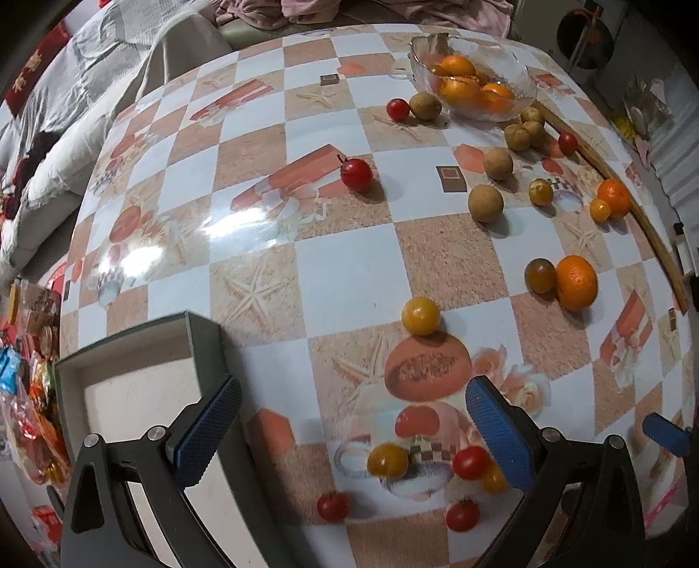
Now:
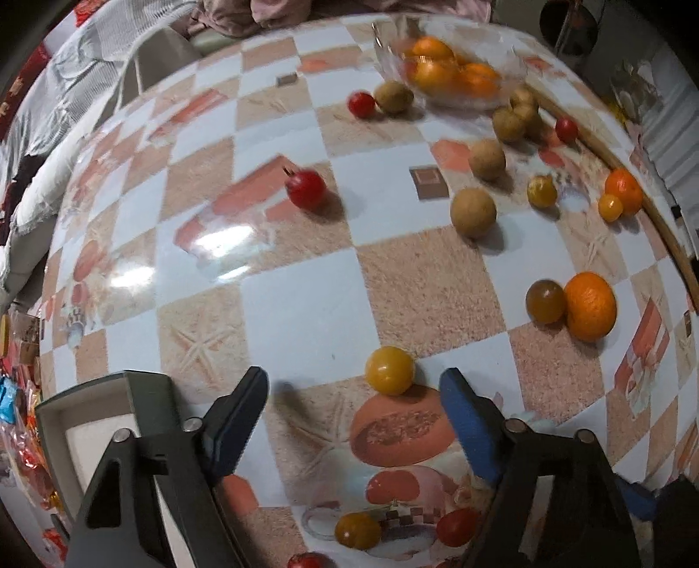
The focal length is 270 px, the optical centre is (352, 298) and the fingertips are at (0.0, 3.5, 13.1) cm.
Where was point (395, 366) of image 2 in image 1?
[427, 310]
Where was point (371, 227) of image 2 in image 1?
[406, 208]
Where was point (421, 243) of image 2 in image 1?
[444, 224]
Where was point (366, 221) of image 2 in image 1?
[403, 203]
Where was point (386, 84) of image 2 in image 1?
[420, 95]
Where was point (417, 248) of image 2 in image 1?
[441, 227]
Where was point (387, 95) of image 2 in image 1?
[421, 104]
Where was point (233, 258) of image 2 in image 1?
[288, 224]
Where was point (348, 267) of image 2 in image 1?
[388, 237]
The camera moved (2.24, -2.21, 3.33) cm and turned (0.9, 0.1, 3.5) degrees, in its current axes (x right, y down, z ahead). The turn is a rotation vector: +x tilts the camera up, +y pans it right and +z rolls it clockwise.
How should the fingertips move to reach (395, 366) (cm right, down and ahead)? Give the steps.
In image 1: (427, 310)
Lens distortion: small
With the camera's turn undone = (427, 310) rotated by (-0.9, -0.1, -3.5) degrees = (427, 310)
Parallax in y = 310 - 366 = -56 px
Pixels from centre = 310 - 298 = 12 px
Depth = (focal length * move down - pixels from centre * move ahead) / parallax = (270 * (-2.21) - 12 * 3.33) / (-56) = (-596.7 - 39.96) / (-56) = -636.66 / (-56) = 11.4 cm
Right of the camera ~ 1.9 cm
Down from the camera ~ 3.0 cm
Offset = (right, down, depth) - fingertips = (1.9, 3.0, 11.4) - (0.0, 3.5, 13.1) = (1.9, -0.5, -1.7) cm
If I closed now, would that point be between the fingertips? yes
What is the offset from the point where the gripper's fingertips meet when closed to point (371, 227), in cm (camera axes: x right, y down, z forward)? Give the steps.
In image 1: (406, 208)
Lens distortion: too large to triangulate
Depth by eye ~ 14.1 cm
Right of the camera = (x - centre x) * depth / focal length = (371 - 352) * 14.1 / 270 = 1.0 cm
Down from the camera = (y - centre y) * depth / focal length = (227 - 298) * 14.1 / 270 = -3.7 cm
Offset = (right, down, depth) - fingertips = (1.0, -3.7, 14.1) - (0.0, 3.5, 13.1) = (1.0, -7.2, 1.0) cm
If I closed now, would that point be between the fingertips? no
